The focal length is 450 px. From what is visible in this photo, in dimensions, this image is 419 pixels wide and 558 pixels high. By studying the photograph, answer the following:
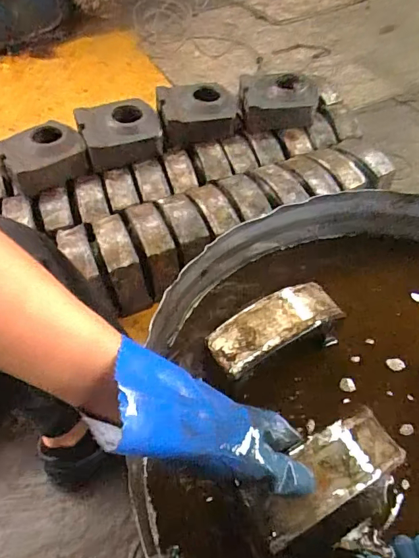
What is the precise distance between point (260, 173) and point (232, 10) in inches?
62.26

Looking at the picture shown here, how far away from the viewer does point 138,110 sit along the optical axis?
1090 millimetres

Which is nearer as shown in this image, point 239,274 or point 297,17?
point 239,274

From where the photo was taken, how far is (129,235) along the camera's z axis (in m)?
0.96

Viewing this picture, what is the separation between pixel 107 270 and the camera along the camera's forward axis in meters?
0.91

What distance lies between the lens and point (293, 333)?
0.48 meters

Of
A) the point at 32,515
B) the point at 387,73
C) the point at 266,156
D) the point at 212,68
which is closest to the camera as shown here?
the point at 32,515

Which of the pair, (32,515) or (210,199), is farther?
(210,199)

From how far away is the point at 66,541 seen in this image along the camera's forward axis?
2.370ft

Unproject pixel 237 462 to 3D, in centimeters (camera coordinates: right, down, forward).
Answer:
(2.1, 13.9, 33.8)

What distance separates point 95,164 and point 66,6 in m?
1.46

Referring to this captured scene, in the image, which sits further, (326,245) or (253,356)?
(326,245)

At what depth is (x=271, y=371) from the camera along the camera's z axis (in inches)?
21.42

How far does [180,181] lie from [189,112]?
0.595 ft

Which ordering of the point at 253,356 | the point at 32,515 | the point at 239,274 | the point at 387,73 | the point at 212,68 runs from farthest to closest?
the point at 212,68
the point at 387,73
the point at 32,515
the point at 239,274
the point at 253,356

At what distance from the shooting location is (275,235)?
63.7 centimetres

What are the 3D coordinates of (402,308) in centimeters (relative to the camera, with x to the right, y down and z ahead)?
(25.9, 3.9, 59.7)

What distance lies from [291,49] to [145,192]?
3.987 ft

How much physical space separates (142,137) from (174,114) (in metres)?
0.11

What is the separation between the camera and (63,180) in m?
1.06

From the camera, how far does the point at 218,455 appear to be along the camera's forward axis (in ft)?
1.08

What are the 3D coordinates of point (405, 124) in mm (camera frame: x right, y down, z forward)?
(646, -510, 1471)

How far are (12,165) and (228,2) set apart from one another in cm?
201.0
